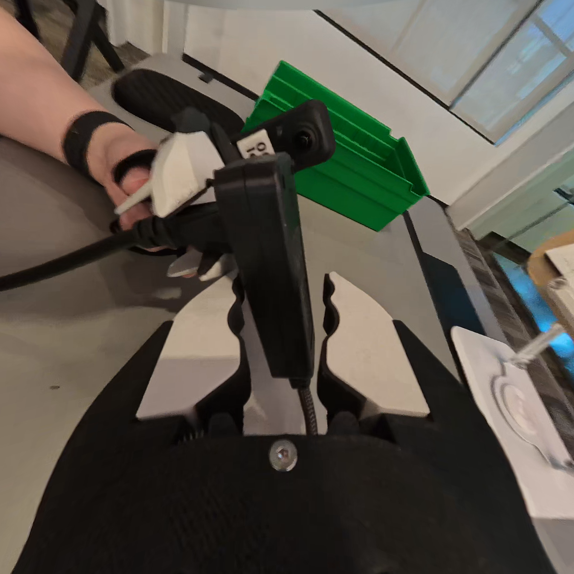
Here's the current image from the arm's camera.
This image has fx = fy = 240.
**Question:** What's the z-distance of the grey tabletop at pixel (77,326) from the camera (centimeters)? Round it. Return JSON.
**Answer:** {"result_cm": 18}

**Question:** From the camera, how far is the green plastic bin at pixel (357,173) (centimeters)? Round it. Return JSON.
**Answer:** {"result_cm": 36}

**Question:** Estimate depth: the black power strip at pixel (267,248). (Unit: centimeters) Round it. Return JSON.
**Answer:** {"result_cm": 10}

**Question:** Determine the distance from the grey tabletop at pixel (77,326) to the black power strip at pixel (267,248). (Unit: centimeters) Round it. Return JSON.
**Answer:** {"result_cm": 17}

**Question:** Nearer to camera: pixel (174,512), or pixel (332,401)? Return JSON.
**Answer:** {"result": "pixel (174,512)"}

